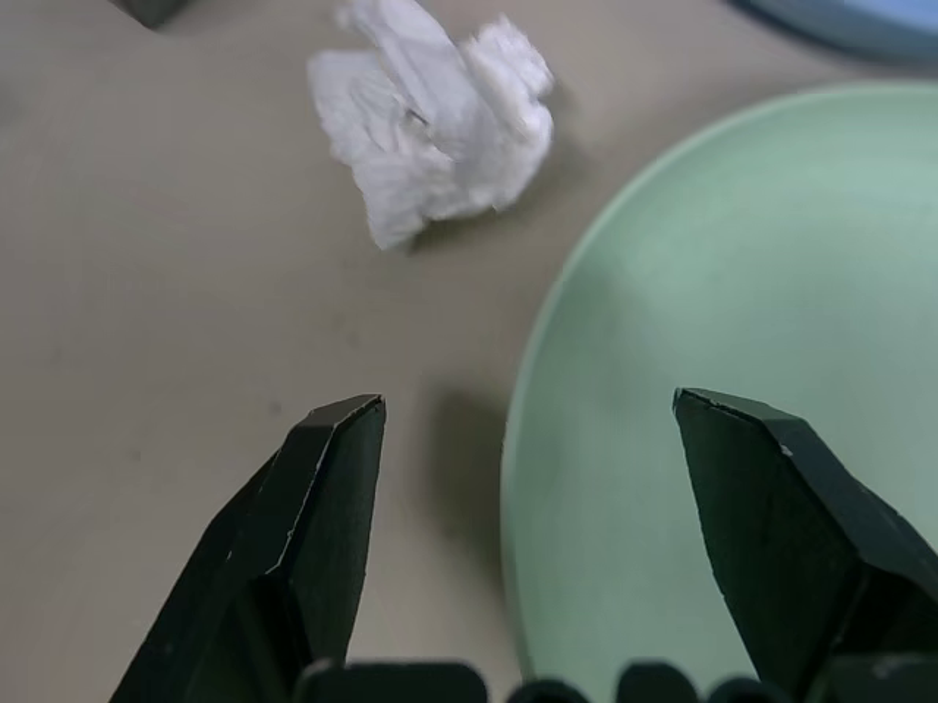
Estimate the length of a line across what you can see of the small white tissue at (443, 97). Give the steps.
Physical size ≈ 5.1 cm
Endpoints: (331, 139), (545, 61)
Size in the image = √((545 − 331)² + (139 − 61)²) = 228 px
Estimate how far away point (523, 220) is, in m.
0.143
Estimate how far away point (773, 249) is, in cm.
14.2
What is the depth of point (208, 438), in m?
0.127
